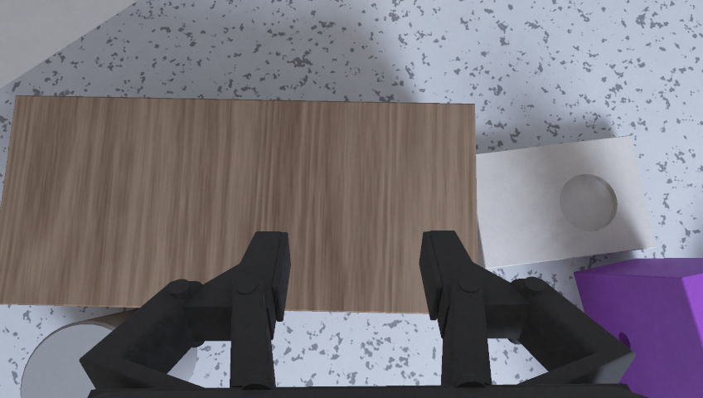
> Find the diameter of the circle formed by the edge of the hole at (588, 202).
About 0.04 m
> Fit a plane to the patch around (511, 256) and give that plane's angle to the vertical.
About 90 degrees
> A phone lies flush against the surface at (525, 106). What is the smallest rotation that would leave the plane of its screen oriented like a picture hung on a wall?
About 90 degrees
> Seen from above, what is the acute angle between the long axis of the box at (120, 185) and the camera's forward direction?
About 87 degrees
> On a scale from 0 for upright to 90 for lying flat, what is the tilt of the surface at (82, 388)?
About 90 degrees
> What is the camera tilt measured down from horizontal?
About 82 degrees
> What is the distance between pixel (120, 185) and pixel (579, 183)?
About 0.27 m
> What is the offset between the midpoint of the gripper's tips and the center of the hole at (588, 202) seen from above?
About 0.15 m
